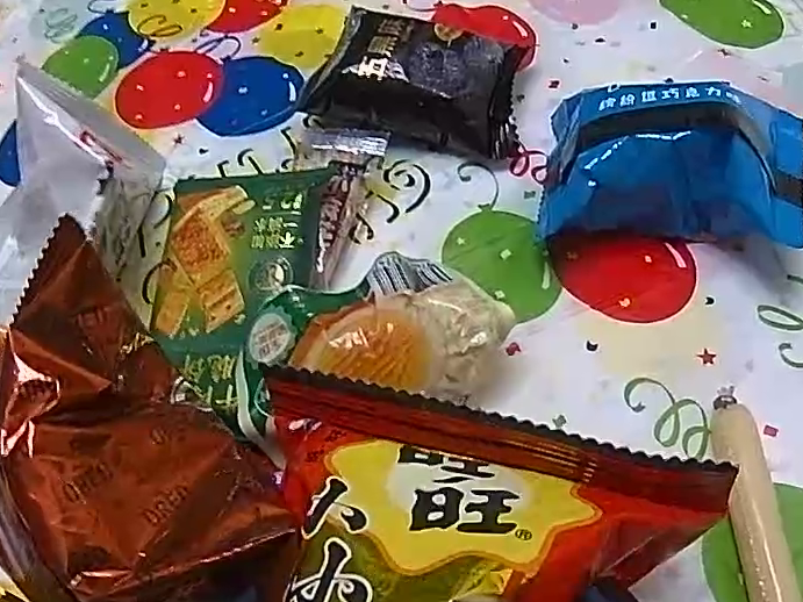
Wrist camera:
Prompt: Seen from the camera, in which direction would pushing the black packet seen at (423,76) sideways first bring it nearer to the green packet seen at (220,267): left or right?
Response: left

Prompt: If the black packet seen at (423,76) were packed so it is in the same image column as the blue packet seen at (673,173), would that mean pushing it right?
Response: yes

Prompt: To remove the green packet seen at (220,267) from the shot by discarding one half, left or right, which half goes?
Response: left

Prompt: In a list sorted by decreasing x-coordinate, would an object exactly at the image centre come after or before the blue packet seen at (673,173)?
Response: after

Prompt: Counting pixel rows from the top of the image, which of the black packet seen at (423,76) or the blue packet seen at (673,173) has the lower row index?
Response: the black packet

